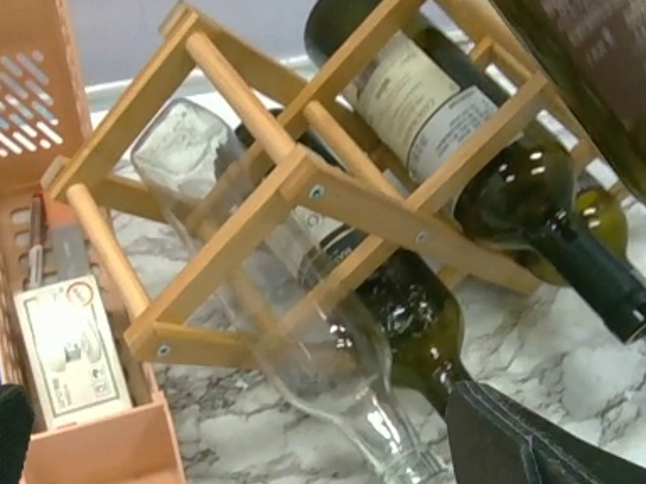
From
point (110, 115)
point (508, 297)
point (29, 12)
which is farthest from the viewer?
point (508, 297)

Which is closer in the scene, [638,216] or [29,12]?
[29,12]

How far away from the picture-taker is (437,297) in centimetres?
44.2

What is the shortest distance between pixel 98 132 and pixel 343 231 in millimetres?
155

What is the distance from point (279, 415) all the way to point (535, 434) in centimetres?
39.8

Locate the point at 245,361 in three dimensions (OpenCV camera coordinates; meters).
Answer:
(-0.042, 0.065, 0.388)

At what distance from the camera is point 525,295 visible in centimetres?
58.2

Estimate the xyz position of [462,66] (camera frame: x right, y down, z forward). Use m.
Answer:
(0.082, -0.103, 0.451)

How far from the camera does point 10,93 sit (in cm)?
50.7

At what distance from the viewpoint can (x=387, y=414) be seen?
340 millimetres

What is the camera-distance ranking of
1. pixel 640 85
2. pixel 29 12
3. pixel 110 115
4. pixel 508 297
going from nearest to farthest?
pixel 640 85, pixel 110 115, pixel 29 12, pixel 508 297

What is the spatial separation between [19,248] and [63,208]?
0.150 feet

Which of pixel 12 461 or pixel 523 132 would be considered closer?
pixel 12 461

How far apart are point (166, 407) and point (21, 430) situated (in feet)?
0.859

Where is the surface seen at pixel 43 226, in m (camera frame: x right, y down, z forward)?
(-0.219, -0.012, 0.559)

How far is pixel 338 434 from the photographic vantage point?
488 millimetres

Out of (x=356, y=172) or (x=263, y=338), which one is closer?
(x=263, y=338)

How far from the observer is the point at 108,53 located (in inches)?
26.40

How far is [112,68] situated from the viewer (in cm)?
68.3

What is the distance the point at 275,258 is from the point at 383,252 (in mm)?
75

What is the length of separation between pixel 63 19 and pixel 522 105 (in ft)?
0.854

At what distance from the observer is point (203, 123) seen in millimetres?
442

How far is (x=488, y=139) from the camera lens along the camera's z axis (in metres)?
0.387
